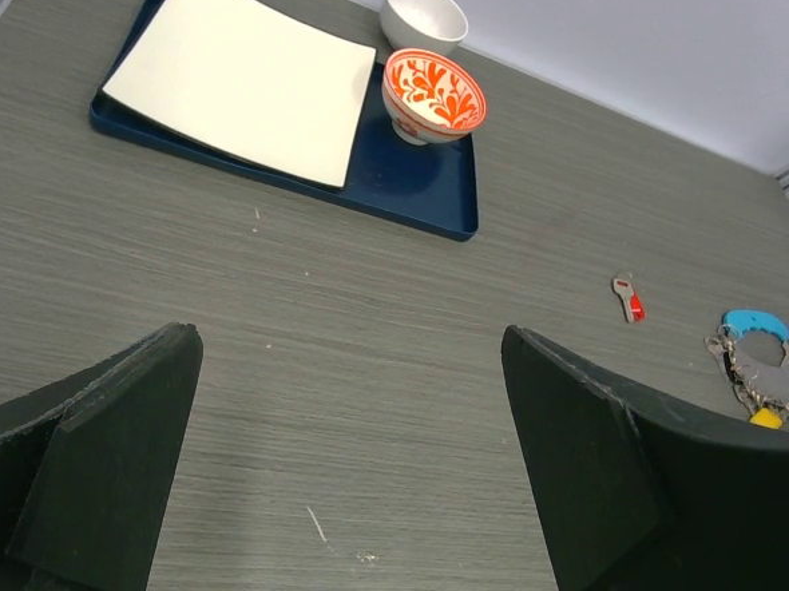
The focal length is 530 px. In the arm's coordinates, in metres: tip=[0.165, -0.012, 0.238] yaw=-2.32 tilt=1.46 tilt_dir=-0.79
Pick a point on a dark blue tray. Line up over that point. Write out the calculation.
Dark blue tray: pixel (419, 186)
Going straight down, the gripper lands at: (220, 486)
Error right in the picture ~ 0.154 m
Error up in the picture ~ 0.292 m
Picture right, in the arm's axes = (cos(yaw), sin(yaw)) = (cos(-2.32), sin(-2.32)) = (-0.681, -0.732)
Picture up, in the arm's axes = (-sin(yaw), cos(yaw)) = (0.732, -0.681)
Move = error right * picture right + error up * picture up = 0.154 * (-0.681, -0.732) + 0.292 * (0.732, -0.681) = (0.109, -0.312) m
Goal = tip + move = (0.165, -0.012) + (0.109, -0.312) = (0.274, -0.324) m
Length of the move = sqrt(0.109**2 + (-0.312)**2) = 0.330 m
Already lined up (within 0.02 m)? 0.330 >= 0.02, so no
